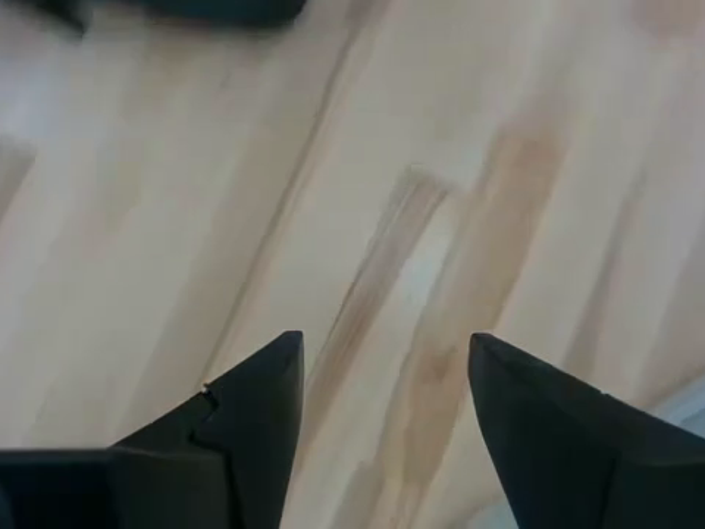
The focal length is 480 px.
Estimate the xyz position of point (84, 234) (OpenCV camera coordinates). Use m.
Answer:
(-0.168, -0.019, 0.293)

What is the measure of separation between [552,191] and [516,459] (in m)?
0.278

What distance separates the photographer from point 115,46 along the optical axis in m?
0.304

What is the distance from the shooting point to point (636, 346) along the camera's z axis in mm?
327

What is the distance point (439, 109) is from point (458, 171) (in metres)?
0.044

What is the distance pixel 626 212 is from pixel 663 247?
3.7 cm

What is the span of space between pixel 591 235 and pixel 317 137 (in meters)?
0.198

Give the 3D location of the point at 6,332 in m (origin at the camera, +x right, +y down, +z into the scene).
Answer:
(-0.212, 0.042, 0.284)

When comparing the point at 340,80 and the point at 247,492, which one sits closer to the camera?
the point at 247,492

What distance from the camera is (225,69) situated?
30.9 centimetres

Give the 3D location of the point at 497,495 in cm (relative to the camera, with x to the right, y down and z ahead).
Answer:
(9.2, 14.8, 30.2)

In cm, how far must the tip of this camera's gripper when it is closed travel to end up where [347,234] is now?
20.3

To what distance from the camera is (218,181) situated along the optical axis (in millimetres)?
303

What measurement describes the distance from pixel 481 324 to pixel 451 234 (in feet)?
0.204

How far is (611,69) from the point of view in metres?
0.338

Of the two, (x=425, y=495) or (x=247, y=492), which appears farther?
(x=425, y=495)

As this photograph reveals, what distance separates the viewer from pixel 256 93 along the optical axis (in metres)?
0.310

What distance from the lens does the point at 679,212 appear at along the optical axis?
0.338 m

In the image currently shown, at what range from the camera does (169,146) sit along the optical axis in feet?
0.989

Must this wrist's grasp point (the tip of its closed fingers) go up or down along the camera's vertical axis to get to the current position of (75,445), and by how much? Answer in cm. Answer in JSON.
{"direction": "down", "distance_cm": 8.8}

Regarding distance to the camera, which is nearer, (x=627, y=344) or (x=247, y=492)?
(x=247, y=492)

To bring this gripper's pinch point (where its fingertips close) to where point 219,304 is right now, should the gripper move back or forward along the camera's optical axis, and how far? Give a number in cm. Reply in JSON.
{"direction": "forward", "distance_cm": 18.9}

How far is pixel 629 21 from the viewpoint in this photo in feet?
1.128

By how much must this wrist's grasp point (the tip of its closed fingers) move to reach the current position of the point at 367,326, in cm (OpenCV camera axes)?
(0.1, 2.0, 19.6)

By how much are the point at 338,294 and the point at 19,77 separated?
0.245 meters
